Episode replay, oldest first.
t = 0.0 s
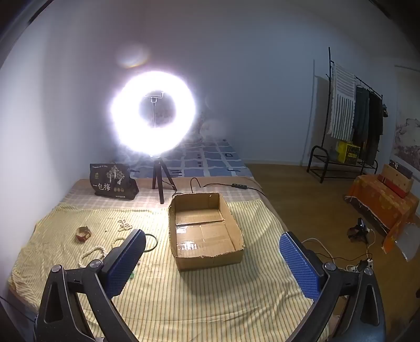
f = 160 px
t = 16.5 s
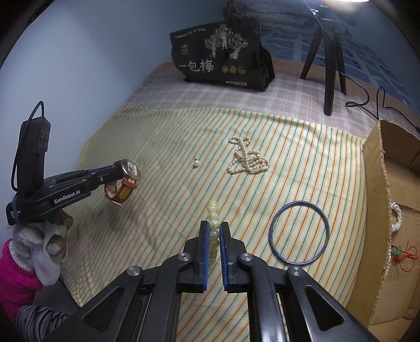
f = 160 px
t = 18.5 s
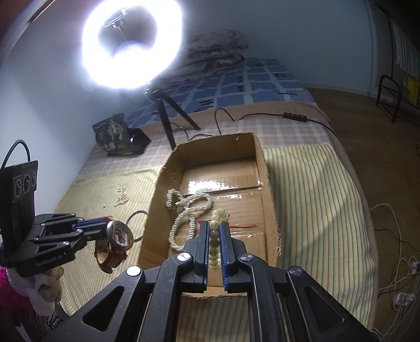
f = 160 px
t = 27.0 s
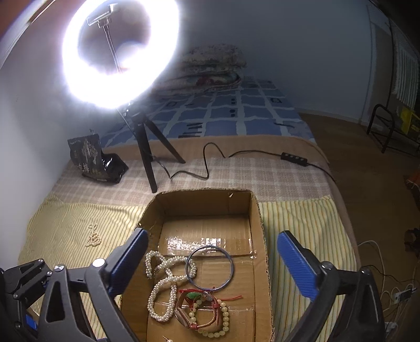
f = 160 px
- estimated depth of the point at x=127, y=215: 1.0ft
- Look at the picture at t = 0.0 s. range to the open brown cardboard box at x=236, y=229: 1.4ft
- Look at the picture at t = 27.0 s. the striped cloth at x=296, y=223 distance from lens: 0.8ft
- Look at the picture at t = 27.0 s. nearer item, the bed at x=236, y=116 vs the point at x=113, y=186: The point at x=113, y=186
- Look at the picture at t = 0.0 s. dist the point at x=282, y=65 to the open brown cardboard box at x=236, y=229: 6.6ft
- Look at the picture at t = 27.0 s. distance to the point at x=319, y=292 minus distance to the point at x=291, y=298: -0.4ft
